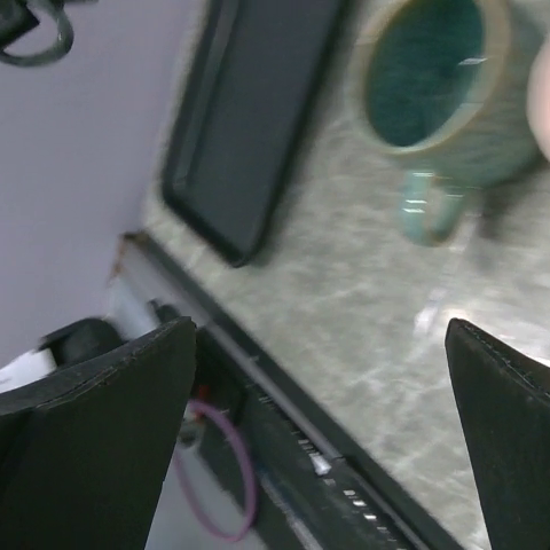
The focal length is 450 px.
- What left-right shift would put the TCP in line with the teal mug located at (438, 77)?
- right: 71 mm
- i need the depth for the teal mug
- 296 mm
